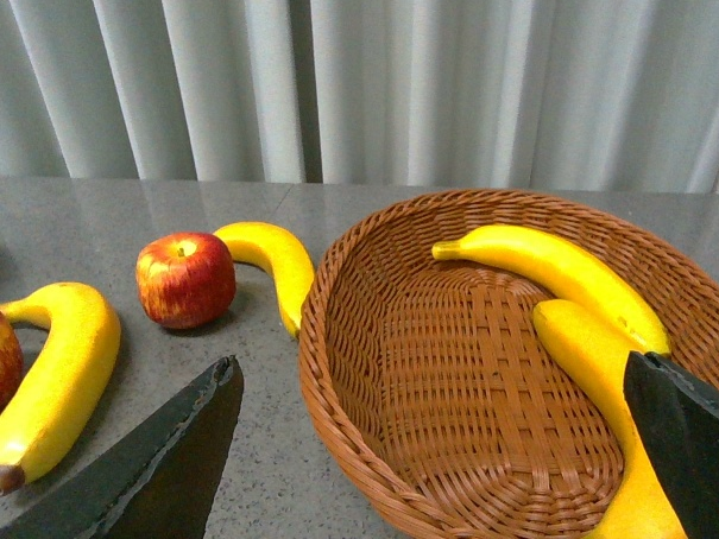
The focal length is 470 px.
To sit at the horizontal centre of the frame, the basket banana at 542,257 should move left.
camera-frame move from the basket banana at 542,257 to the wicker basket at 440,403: 9 cm to the left, 9 cm down and 9 cm back
